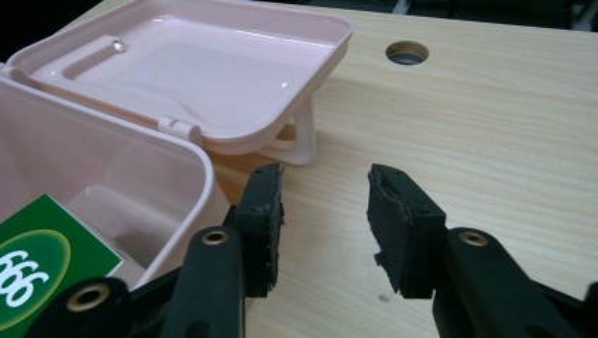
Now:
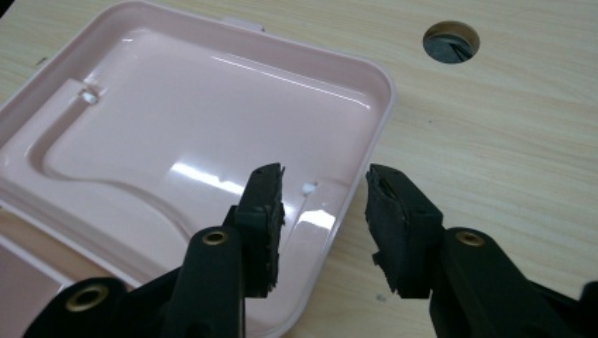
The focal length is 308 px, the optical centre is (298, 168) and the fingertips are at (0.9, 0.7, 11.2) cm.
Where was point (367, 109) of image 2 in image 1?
[332, 48]
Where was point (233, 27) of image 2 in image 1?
[236, 3]
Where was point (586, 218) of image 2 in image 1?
[524, 162]
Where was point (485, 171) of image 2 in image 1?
[438, 131]
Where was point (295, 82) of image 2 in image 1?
[280, 38]
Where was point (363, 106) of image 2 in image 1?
[329, 47]
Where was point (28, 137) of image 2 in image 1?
[66, 61]
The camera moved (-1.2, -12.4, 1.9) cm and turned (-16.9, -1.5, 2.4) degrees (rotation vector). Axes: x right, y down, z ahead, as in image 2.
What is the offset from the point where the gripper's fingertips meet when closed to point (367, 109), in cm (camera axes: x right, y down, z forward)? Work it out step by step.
Match in image 1: (332, 48)
Lens distortion: small
With the camera's turn undone = (332, 48) rotated by (16.9, 1.5, -2.4) degrees = (339, -77)
Shift in y = -77 - 109 = -186 px
Pixels from centre = -77 - 168 = -245 px
Depth = (focal length * move down - pixels from centre * move ahead) / shift = (308 * (-12.4) - (-245) * 1.9) / (-186) = (-3819.2 - (-465.5)) / (-186) = -3353.7 / (-186) = 18.0 cm
Right of the camera = (x - centre x) * depth / focal length = (367 - 298) * 18.0 / 308 = 4.0 cm
Down from the camera = (y - centre y) * depth / focal length = (109 - 168) * 18.0 / 308 = -3.4 cm
Offset = (right, down, depth) - fingertips = (4.0, -3.4, 18.0) - (0.9, 0.7, 11.2) = (3.1, -4.1, 6.8) cm
Between the fingers? no
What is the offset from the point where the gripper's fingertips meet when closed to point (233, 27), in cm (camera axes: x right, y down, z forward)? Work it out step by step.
Match in image 1: (236, 3)
Lens distortion: small
With the camera's turn undone = (236, 3) rotated by (16.9, 1.5, -2.4) degrees = (220, -135)
Shift in y = -135 - 27 = -162 px
Pixels from centre = -135 - 168 = -303 px
Depth = (focal length * move down - pixels from centre * move ahead) / shift = (308 * (-12.4) - (-303) * 1.9) / (-162) = (-3819.2 - (-575.7)) / (-162) = -3243.5 / (-162) = 20.0 cm
Right of the camera ~ -4.3 cm
Down from the camera ~ -9.3 cm
Offset = (right, down, depth) - fingertips = (-4.3, -9.3, 20.0) - (0.9, 0.7, 11.2) = (-5.2, -10.0, 8.8) cm
Between the fingers? no
